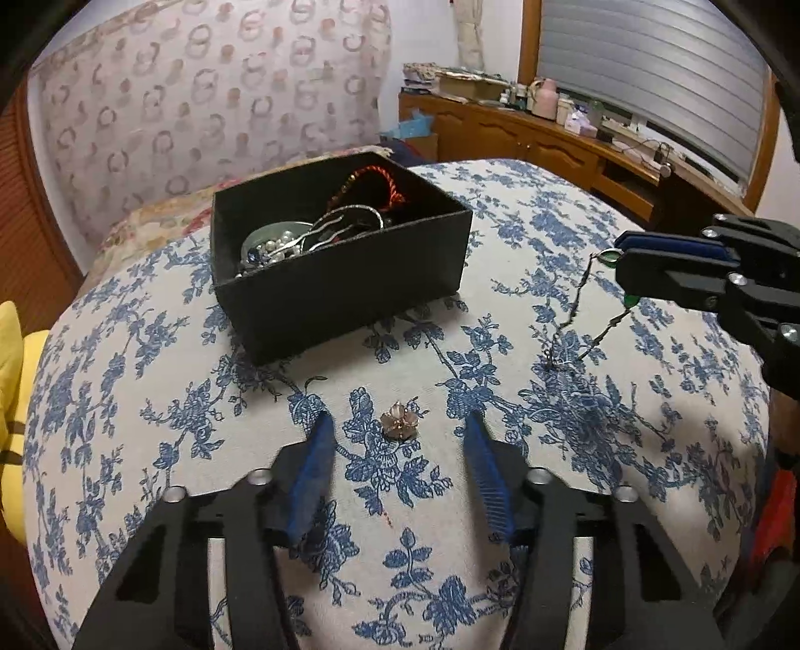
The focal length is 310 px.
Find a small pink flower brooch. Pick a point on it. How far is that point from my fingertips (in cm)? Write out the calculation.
Where the fingertips would meet: at (399, 420), depth ≈ 13.1 cm
Small pink flower brooch: at (399, 420), depth ≈ 12.7 cm
Forward = object depth - fingertip depth = 12.7 - 13.1 = -0.4 cm
Right of the fingertips ≈ 0.0 cm
Down from the fingertips ≈ -0.1 cm
Total distance = sqrt(forward^2 + right^2 + down^2) = sqrt((-0.4)^2 + 0.0^2 + (-0.1)^2) = 0.4 cm
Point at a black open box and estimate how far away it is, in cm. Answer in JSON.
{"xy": [345, 280], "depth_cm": 13.7}
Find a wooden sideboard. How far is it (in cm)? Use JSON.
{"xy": [550, 145], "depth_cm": 105.1}
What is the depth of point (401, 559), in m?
0.095
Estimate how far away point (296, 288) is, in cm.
12.6
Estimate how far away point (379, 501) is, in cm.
11.1
